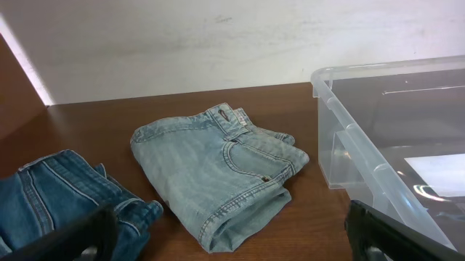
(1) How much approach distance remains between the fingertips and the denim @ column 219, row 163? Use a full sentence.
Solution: Along the gripper's pointing direction, the denim @ column 219, row 163 lies ahead of the fingertips by 20.8 cm.
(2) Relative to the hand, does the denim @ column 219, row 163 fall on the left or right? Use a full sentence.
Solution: The side of the gripper that the denim @ column 219, row 163 is on is the left.
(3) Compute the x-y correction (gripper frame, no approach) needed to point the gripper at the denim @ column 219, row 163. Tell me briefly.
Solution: The gripper should go 2.0 cm left and 11.5 cm down.
